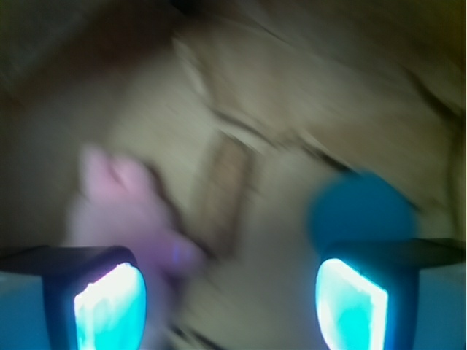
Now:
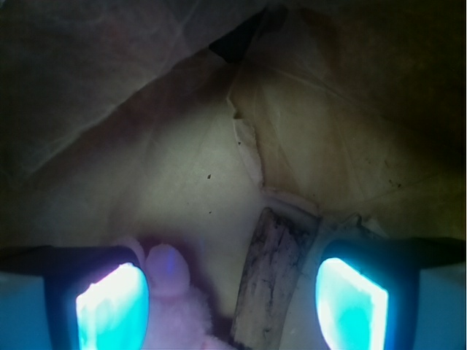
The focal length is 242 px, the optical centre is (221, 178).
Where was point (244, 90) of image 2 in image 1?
[196, 32]
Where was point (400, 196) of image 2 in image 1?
[335, 120]
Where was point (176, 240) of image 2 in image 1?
[141, 162]
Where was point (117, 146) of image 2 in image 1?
[90, 79]
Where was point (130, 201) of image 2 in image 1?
[100, 128]
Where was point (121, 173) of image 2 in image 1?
[93, 102]
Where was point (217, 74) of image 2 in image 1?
[175, 22]
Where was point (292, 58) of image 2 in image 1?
[236, 7]
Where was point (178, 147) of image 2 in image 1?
[143, 83]
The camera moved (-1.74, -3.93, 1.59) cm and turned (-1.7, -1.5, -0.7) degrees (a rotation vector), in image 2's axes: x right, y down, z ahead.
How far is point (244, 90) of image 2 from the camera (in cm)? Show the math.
Match in image 1: (196, 32)
Lens distortion: small
Without the rotation = (196, 32) rotated by (1.7, 1.5, 0.7) degrees = (204, 22)
Parallax in y = 22 - 90 = -68 px
Pixels from centre = 22 - 178 = -156 px
Depth = (focal length * move down - pixels from centre * move ahead) / parallax = (242 * (-3.93) - (-156) * 1.59) / (-68) = (-951.06 - (-248.04)) / (-68) = -703.02 / (-68) = 10.3 cm
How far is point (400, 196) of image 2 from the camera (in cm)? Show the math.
Match in image 1: (335, 120)
Lens distortion: too large to triangulate
Estimated depth ≈ 9.9 cm
